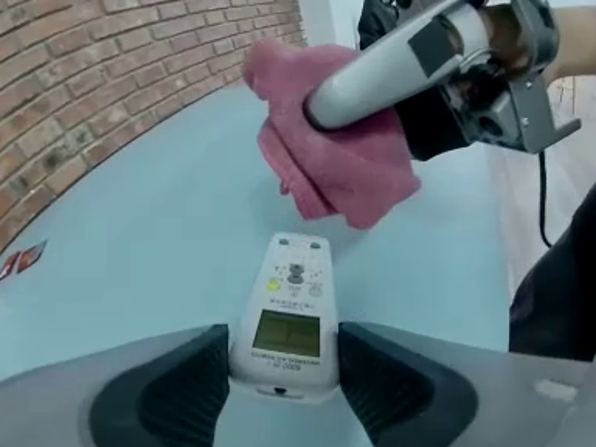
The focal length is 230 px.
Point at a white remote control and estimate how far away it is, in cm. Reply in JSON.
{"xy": [284, 351], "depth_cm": 8.6}
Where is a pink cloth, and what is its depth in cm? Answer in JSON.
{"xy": [354, 171], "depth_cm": 11.7}
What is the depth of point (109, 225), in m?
0.303
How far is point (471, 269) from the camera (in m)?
0.150
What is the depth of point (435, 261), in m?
0.164
